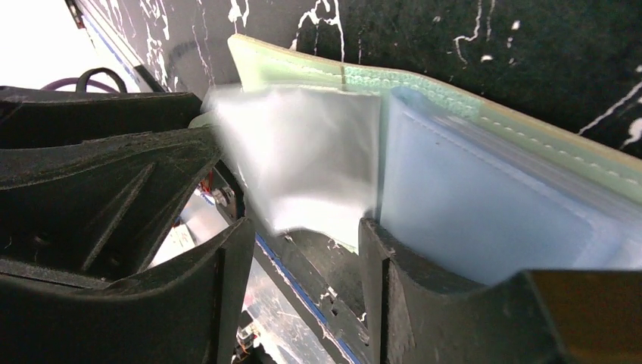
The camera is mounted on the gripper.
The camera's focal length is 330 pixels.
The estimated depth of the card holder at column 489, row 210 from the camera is 8.2cm.
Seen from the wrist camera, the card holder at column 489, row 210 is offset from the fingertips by 4.9cm to the right.
